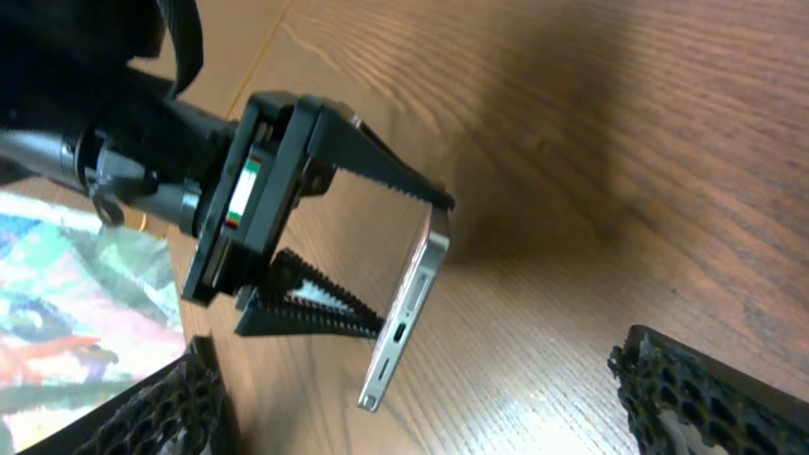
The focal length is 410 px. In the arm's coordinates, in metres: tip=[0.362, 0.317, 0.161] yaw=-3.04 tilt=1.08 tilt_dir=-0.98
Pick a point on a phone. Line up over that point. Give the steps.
Phone: at (431, 245)
Spot straight below the gripper: (616, 407)
Gap right in the picture ≈ -0.010 m
Gap up in the picture ≈ 0.044 m
Picture right, in the arm's axes = (cos(yaw), sin(yaw)) = (cos(-3.04), sin(-3.04)) = (-0.995, -0.101)
Picture up, in the arm's axes = (-sin(yaw), cos(yaw)) = (0.101, -0.995)
Move = gap right * picture right + gap up * picture up = -0.010 * (-0.995, -0.101) + 0.044 * (0.101, -0.995) = (0.014, -0.043) m
Goal = tip + move = (0.362, 0.317) + (0.014, -0.043) = (0.376, 0.274) m
Length of the move = sqrt(0.014^2 + (-0.043)^2) = 0.045 m
Already lined up (within 0.02 m)? 0.045 >= 0.02, so no
